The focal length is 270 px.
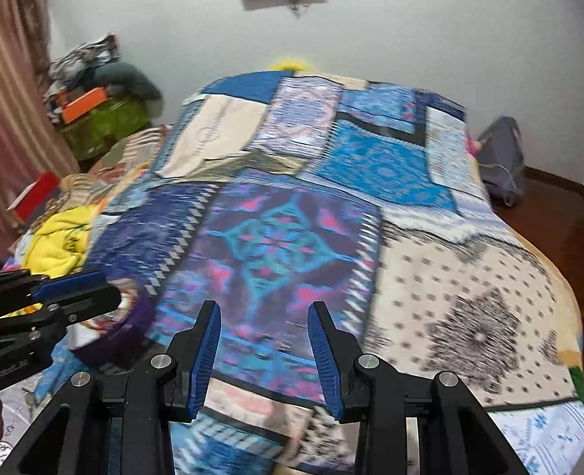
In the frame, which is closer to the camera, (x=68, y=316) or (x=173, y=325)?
(x=68, y=316)

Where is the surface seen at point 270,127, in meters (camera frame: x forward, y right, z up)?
(0.597, -0.044, 0.254)

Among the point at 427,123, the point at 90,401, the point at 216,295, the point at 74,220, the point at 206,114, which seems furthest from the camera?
the point at 206,114

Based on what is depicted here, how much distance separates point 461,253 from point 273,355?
0.725 ft

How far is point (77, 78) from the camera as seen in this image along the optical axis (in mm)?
997

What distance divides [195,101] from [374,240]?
614 mm

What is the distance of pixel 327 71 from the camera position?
47.58 inches

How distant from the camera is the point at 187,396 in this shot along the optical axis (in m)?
0.059

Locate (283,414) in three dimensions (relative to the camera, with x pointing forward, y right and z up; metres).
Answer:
(0.176, -0.003, -0.133)

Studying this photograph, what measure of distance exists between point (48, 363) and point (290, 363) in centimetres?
17.8

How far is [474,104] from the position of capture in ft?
3.558

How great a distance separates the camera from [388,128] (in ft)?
1.869

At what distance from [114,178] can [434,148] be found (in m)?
1.038

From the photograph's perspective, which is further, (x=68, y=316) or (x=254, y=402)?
(x=254, y=402)

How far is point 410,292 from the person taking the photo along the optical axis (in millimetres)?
234

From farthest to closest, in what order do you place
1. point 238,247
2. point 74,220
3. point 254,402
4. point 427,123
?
point 427,123, point 74,220, point 238,247, point 254,402

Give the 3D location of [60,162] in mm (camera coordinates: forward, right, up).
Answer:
(1277, -1503, 511)

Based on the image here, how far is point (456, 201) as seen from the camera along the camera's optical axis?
0.419 m

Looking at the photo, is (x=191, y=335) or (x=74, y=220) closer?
(x=191, y=335)

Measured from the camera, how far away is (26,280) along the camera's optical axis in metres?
0.122

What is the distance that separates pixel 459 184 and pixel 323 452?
0.525 meters

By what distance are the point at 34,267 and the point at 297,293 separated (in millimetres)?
567

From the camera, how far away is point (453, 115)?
55.8cm
